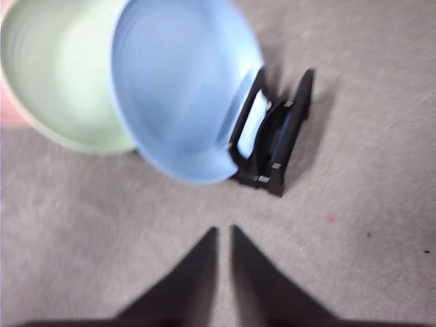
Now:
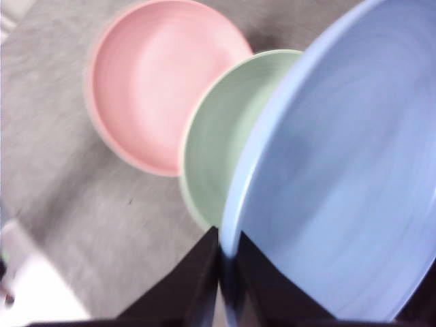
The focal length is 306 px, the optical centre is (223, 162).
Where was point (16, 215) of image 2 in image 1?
out of view
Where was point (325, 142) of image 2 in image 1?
out of view
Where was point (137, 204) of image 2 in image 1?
out of view
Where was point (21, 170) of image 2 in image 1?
out of view
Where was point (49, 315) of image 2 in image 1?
out of view
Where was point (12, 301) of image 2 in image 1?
out of view
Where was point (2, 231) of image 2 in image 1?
out of view
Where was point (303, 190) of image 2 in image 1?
out of view
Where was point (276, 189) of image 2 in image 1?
out of view
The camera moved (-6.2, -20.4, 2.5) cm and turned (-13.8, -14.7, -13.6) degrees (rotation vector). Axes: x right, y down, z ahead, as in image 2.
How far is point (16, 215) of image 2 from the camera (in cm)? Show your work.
Same point in image 1: out of view, so can't triangulate
Depth ≈ 50.2 cm
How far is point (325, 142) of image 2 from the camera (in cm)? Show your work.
Same point in image 1: out of view, so can't triangulate
Depth ≈ 16.7 cm
